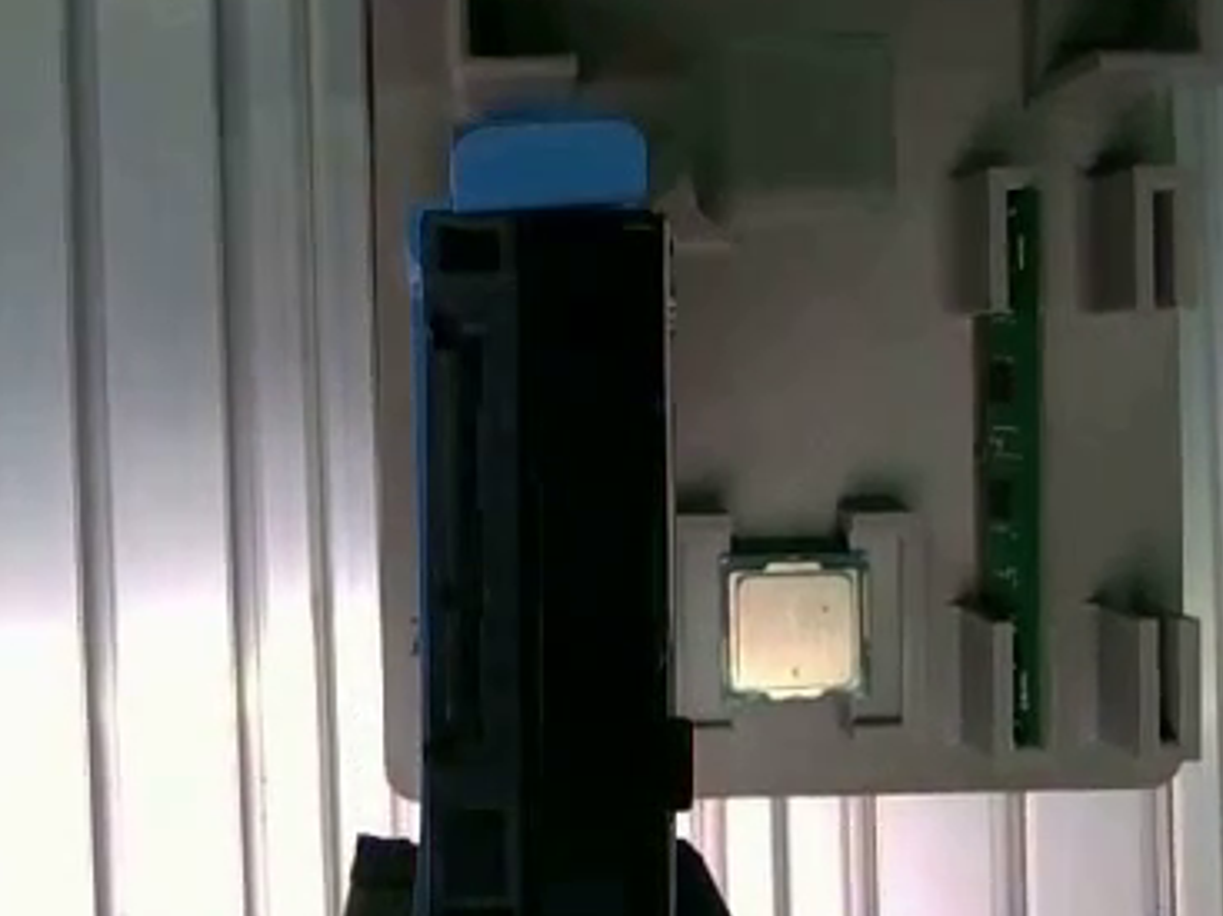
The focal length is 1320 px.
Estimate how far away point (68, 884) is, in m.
0.35
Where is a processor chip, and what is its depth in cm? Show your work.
Position in the image: (791, 634)
Endpoints: (793, 561), (793, 697)
Size in the image = 697 - 561 = 136 px
True size ~ 3.4 cm
Distance = focal length * true size / size in the image = 1320 * 3.4 / 136 = 33.0 cm
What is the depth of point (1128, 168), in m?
0.32
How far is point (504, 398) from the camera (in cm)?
12.5
